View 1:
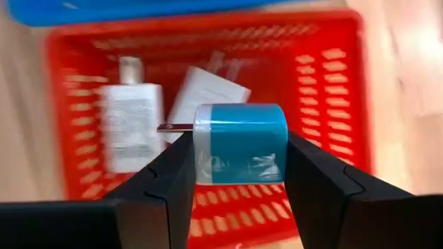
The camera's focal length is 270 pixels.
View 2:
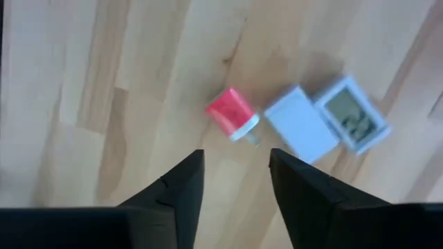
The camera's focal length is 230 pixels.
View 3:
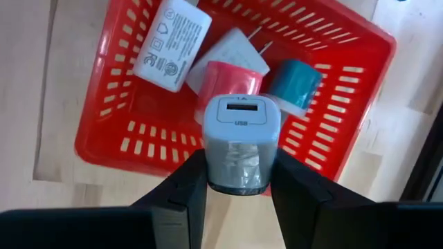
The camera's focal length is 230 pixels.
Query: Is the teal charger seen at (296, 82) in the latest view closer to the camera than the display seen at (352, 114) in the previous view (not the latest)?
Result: Yes.
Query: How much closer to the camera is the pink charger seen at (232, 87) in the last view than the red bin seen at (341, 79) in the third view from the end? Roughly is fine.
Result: 3 centimeters.
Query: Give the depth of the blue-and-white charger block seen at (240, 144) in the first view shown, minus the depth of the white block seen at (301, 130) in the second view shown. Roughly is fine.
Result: -9 centimeters.
